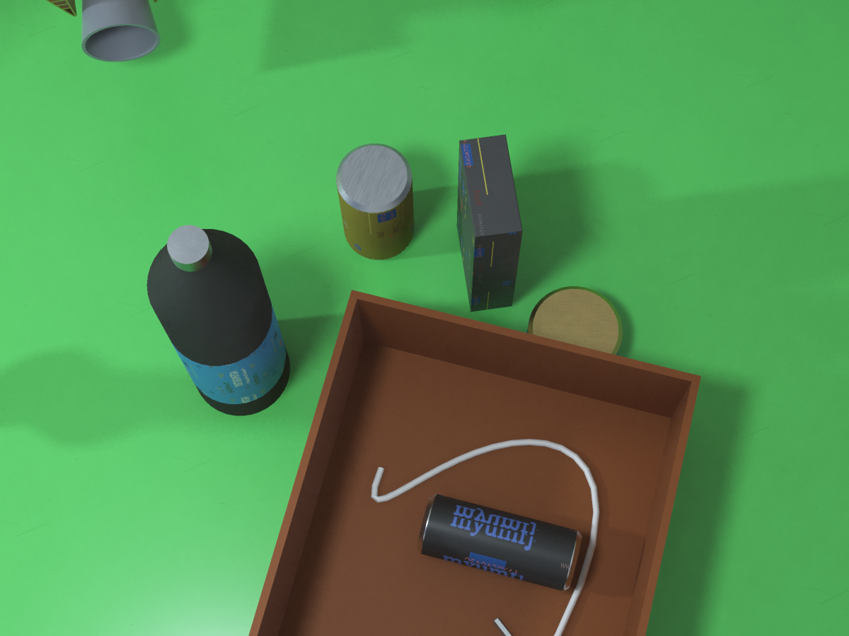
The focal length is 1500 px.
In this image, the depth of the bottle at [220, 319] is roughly 113cm.
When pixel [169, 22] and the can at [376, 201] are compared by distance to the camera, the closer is the can at [376, 201].
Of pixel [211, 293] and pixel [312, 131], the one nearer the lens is pixel [211, 293].
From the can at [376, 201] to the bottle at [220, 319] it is 22cm.
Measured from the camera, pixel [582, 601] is 130cm away.
